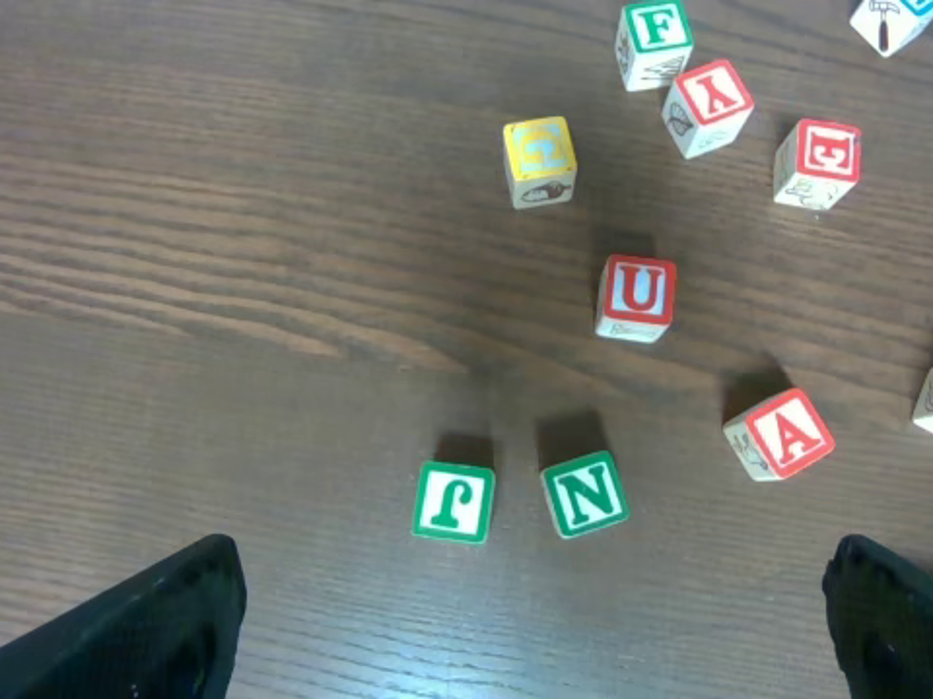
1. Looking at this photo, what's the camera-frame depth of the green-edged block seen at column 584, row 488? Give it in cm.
Approx. 25.8cm.
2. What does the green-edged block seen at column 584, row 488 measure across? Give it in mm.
Approx. 31mm.
